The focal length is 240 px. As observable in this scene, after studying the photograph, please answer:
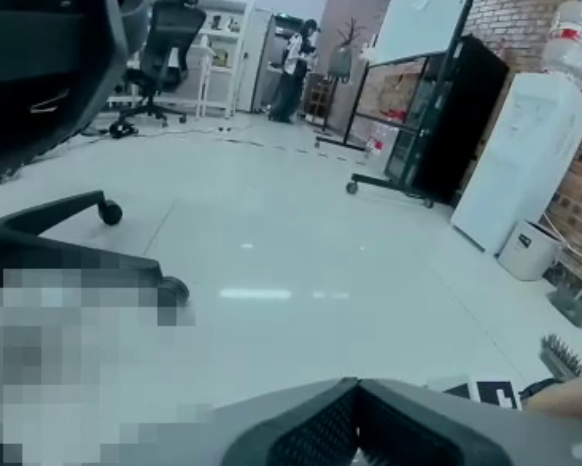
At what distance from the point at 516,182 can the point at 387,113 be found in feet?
4.209

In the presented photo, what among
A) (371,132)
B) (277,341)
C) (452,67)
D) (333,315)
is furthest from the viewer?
(371,132)

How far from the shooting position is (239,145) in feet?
5.508

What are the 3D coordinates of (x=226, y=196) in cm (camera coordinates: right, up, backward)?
(-23.1, 13.1, -88.6)

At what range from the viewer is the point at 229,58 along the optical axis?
2.747 meters

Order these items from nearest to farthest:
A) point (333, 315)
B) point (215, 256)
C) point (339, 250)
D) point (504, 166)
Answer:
1. point (333, 315)
2. point (215, 256)
3. point (339, 250)
4. point (504, 166)

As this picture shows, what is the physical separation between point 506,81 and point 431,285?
4.966 ft

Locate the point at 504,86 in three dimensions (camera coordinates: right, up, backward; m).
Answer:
(1.249, 0.990, -1.029)

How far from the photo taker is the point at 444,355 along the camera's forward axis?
1.229 feet

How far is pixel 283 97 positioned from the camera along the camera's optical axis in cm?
342.8

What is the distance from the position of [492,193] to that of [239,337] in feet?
3.664

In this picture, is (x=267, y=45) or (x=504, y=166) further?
(x=267, y=45)

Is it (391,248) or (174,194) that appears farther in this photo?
(174,194)

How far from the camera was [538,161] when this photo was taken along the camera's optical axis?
0.616m

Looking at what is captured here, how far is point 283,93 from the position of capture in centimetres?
339.2

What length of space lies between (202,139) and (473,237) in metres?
1.779

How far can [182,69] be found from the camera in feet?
6.266

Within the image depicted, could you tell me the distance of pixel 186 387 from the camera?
30.2 cm

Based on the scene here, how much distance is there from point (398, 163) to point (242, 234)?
1.268 meters

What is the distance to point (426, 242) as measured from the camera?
0.835 metres

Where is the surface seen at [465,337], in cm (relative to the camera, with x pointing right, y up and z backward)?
(38.6, -23.6, -41.7)

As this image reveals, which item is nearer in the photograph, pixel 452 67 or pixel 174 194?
pixel 174 194

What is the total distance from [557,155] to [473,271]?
2.116ft
